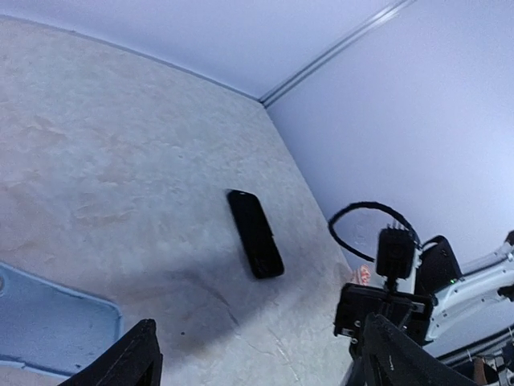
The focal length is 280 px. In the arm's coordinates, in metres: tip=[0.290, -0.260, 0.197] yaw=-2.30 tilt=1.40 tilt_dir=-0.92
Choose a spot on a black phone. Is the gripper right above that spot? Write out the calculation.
Black phone: pixel (254, 229)
Going straight down, the gripper lands at: (95, 371)
Gap right in the image ≈ 0.173 m
Gap up in the image ≈ 0.267 m
Image right, in the arm's axes = (cos(yaw), sin(yaw)) = (cos(-2.30), sin(-2.30)) = (-0.666, -0.746)
Image up, in the arm's axes = (-sin(yaw), cos(yaw)) = (0.746, -0.666)
Move = gap right × image right + gap up × image up = 0.173 × (-0.666, -0.746) + 0.267 × (0.746, -0.666) = (0.084, -0.307) m
New position = tip + move = (0.290, -0.260) + (0.084, -0.307) = (0.374, -0.567) m
Length of the move = √(0.084² + (-0.307)²) = 0.318 m
Lined up (within 0.02 m)? 0.318 ≥ 0.02, so no
